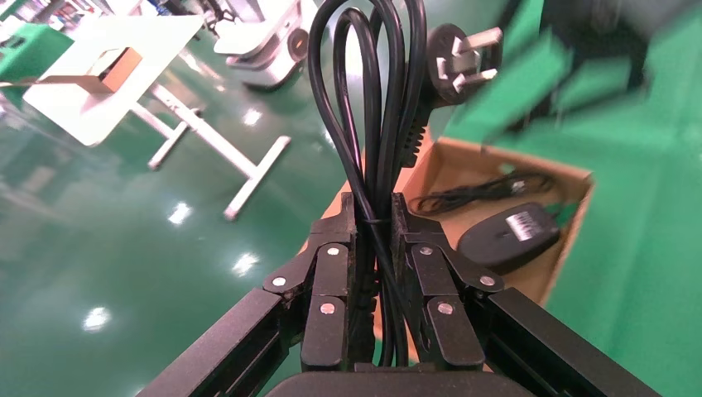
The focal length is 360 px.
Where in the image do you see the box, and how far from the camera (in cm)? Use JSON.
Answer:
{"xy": [570, 231], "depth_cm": 34.5}

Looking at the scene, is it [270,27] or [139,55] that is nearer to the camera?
[139,55]

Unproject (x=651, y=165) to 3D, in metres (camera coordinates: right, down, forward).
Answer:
(0.318, -0.039, 0.378)

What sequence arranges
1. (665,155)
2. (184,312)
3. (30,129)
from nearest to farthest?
(665,155)
(184,312)
(30,129)

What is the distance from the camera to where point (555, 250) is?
14.40 inches

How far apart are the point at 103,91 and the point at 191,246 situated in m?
0.796

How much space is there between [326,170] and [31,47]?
8.988ft

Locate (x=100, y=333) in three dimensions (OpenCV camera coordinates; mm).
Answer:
(-1198, 625, 1701)

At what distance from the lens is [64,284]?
2.014m

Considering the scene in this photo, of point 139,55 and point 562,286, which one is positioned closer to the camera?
point 562,286

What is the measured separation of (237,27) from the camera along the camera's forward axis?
6.910 ft

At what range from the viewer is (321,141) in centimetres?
177.0

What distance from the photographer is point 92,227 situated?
2203mm

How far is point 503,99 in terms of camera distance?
19.55 inches

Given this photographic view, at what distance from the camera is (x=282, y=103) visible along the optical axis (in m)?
2.071

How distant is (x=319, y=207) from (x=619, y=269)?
1285 millimetres

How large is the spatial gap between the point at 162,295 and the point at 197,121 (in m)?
0.839

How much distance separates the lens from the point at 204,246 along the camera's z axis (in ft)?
5.666

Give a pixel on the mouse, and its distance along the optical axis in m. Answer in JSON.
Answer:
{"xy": [509, 235], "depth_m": 0.351}

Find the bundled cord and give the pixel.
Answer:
(372, 124)
